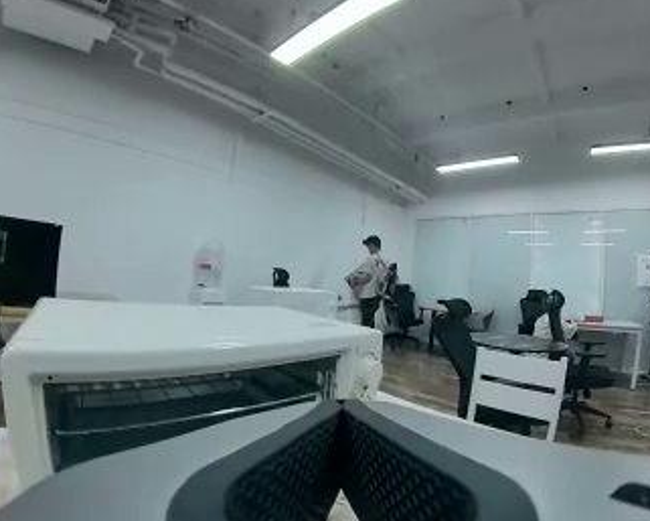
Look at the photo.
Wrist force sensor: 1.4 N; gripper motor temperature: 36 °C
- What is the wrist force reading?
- 1.4 N
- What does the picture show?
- It shows a gripper's view of a white toaster oven in an office-like room, with a person standing among chairs and desks in the background.
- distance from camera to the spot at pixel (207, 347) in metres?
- 0.26 m
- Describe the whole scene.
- A white toaster oven sits close to the camera in a white-walled room, with the dark textured fingers of a gripper at the bottom of the view. Behind it, a person in a dark cap stands near the wall, and there are office chairs and desks on a wood-look floor. Glossy panels cover the far wall, and long lights hang from the ceiling.
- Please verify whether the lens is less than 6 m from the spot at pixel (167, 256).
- Yes
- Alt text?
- A white toaster oven in front of a gripper in a bright workspace.
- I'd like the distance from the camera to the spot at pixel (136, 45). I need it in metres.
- 2.02 m
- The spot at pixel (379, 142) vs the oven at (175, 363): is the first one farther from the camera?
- Yes
